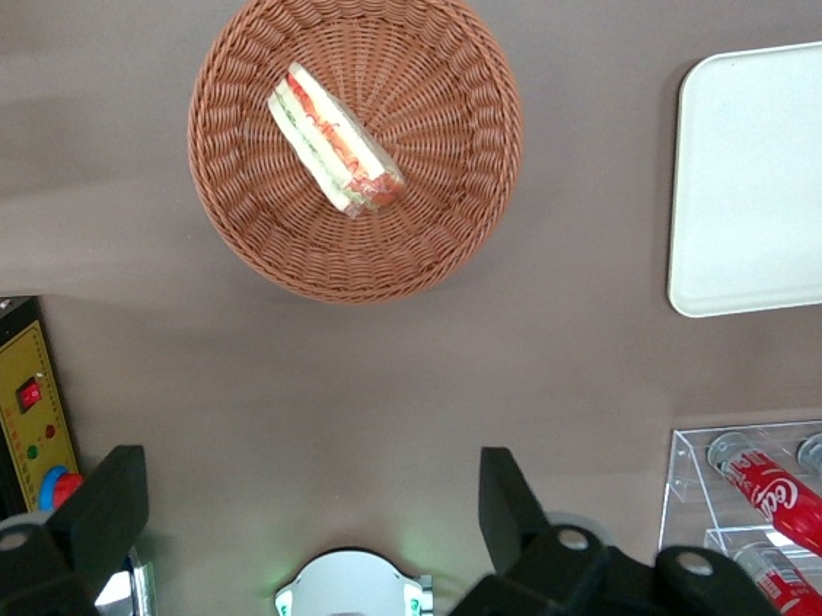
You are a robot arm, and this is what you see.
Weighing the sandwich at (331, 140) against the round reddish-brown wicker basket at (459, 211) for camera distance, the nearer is the sandwich.
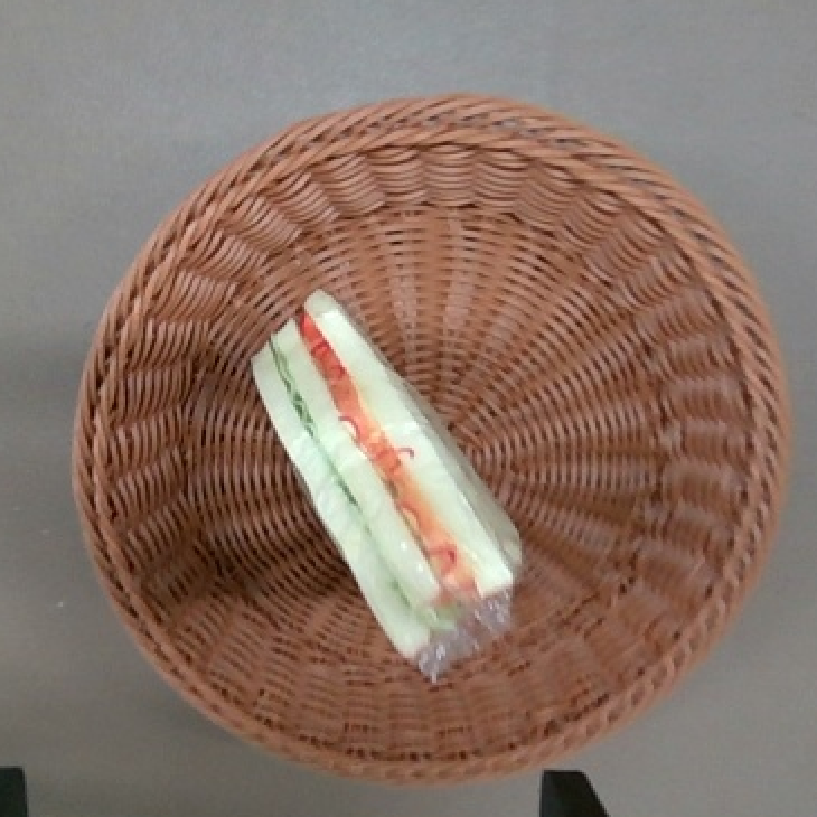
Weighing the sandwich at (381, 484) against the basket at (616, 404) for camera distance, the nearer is the sandwich.
